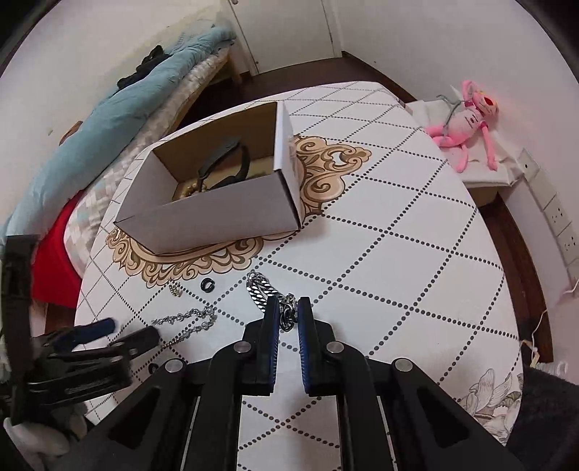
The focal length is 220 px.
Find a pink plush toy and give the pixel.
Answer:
(466, 126)

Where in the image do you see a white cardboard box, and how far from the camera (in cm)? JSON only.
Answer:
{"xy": [214, 214], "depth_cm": 17.2}

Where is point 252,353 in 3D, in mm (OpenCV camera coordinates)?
(-13, 38, 72)

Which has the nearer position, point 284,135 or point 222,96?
point 284,135

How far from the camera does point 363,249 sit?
174 mm

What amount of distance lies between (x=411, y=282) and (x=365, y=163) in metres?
0.134

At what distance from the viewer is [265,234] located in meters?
0.201

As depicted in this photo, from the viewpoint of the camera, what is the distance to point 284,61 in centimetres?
161.6

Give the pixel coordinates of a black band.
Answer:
[226,165]

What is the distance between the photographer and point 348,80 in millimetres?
1245

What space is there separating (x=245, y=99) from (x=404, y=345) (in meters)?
1.791

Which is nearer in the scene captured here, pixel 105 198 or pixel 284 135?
pixel 284 135

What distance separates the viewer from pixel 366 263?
167mm

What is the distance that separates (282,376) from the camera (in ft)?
0.465

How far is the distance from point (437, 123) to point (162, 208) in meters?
0.825

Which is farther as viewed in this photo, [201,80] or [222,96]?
[222,96]

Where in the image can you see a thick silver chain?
[261, 290]

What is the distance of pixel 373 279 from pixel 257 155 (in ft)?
0.638

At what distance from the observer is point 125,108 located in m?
0.405

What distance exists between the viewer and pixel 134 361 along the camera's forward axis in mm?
172

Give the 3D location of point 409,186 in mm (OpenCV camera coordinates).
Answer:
(119, -59, 190)
